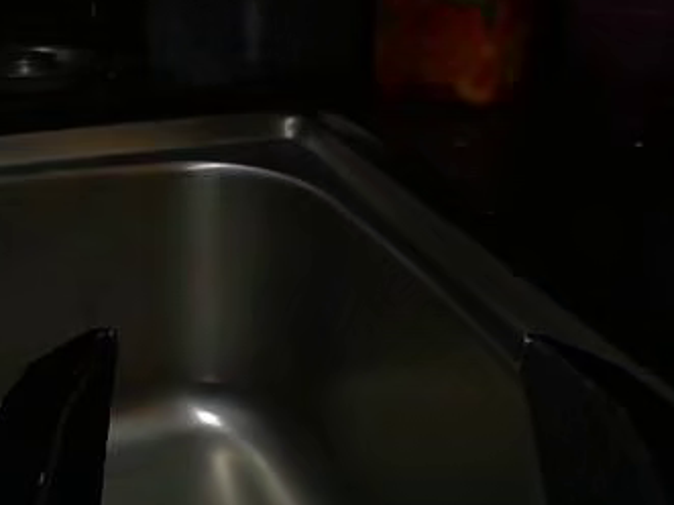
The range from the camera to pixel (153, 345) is 49.8cm.
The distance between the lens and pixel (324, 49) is 51.6cm.
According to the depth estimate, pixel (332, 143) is 46.2cm from the camera.
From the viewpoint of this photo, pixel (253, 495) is 47.1cm away.
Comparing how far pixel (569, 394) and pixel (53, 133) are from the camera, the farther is pixel (53, 133).
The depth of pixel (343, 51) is 52.1cm.
